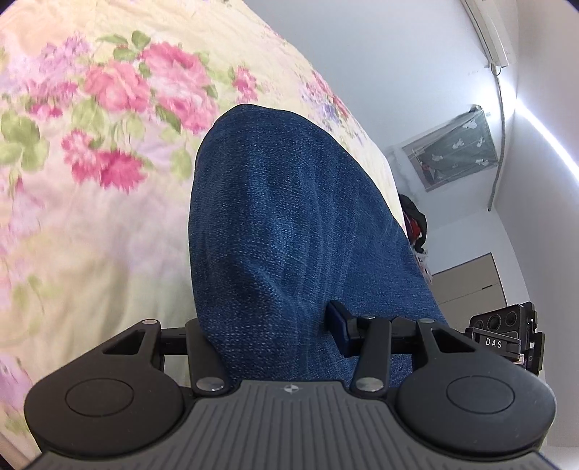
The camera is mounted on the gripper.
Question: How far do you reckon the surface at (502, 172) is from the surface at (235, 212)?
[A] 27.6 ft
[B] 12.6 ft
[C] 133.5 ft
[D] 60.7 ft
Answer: [B] 12.6 ft

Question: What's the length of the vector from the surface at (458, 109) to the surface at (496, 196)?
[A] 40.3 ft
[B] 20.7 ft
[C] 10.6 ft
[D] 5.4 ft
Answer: [D] 5.4 ft

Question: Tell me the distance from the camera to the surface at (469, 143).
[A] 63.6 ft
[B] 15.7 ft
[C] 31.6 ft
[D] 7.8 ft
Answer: [D] 7.8 ft

